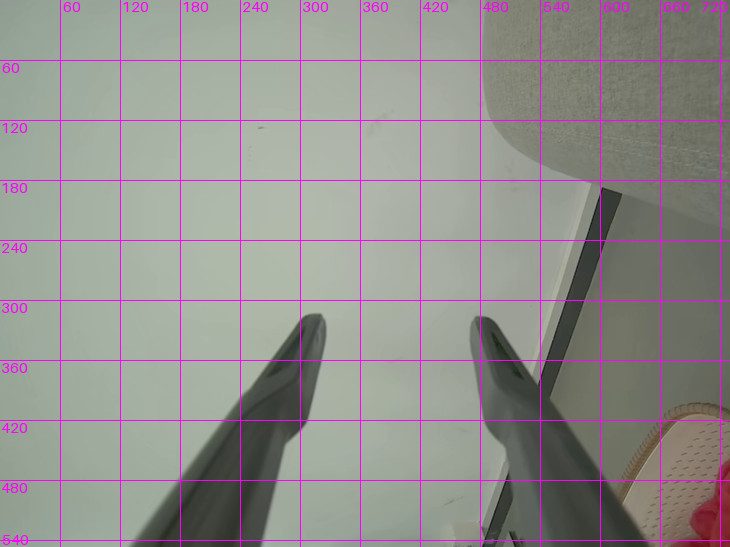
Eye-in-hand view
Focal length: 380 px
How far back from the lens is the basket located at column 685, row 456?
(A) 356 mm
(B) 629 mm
(A) 356 mm
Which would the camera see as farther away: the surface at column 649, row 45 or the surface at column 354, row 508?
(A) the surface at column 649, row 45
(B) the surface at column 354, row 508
(B) the surface at column 354, row 508
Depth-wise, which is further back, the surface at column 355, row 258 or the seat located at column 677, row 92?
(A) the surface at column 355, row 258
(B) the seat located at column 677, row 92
(A) the surface at column 355, row 258
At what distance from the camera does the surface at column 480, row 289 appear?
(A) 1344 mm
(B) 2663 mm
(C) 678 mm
(C) 678 mm
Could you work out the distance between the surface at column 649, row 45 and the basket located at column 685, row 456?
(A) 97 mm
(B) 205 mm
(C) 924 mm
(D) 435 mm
(D) 435 mm
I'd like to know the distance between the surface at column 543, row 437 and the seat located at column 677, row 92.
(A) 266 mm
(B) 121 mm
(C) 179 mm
(C) 179 mm
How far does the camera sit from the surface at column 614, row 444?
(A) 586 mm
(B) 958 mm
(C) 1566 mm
(A) 586 mm
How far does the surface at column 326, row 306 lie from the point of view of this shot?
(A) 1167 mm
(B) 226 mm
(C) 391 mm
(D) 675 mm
(D) 675 mm
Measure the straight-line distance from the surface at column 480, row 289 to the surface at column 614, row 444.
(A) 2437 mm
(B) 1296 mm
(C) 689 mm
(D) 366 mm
(D) 366 mm
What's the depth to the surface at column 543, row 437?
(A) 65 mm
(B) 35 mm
(A) 65 mm
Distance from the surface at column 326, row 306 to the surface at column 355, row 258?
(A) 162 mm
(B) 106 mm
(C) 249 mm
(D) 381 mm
(B) 106 mm
